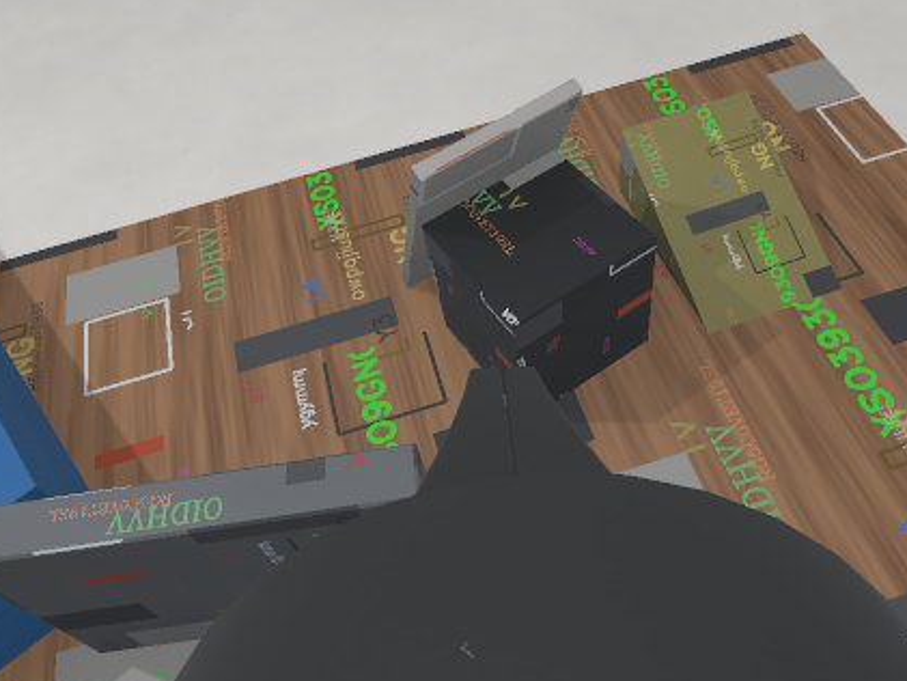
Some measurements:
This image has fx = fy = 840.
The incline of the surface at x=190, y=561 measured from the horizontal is 90°.
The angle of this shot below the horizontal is 55°.
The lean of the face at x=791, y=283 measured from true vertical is 67°.
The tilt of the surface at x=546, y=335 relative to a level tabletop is 90°.
